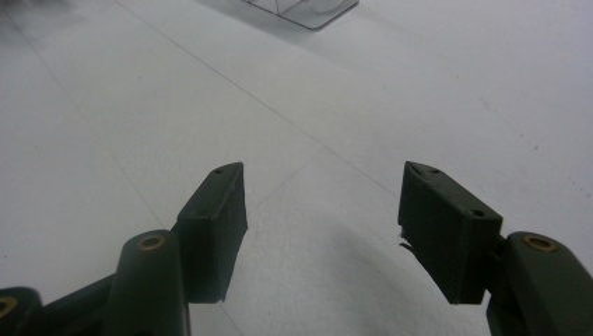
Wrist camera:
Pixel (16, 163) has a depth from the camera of 19.6 cm.
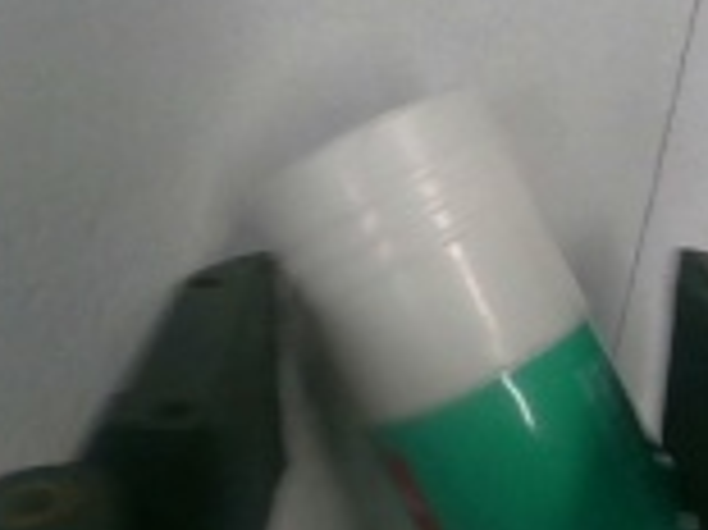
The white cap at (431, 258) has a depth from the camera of 8.8 cm.
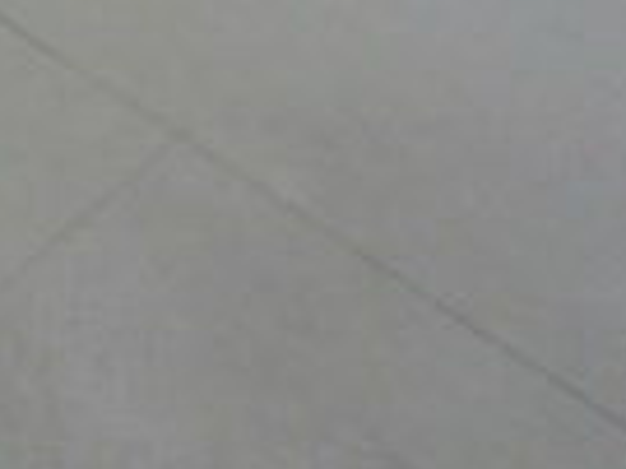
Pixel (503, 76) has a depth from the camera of 17.6 cm.
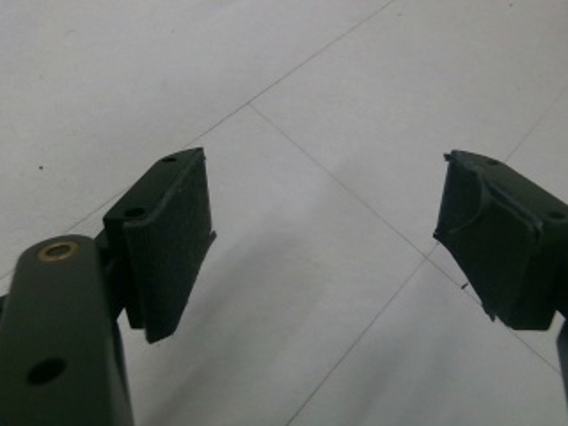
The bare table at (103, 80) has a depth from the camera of 15.8 cm.
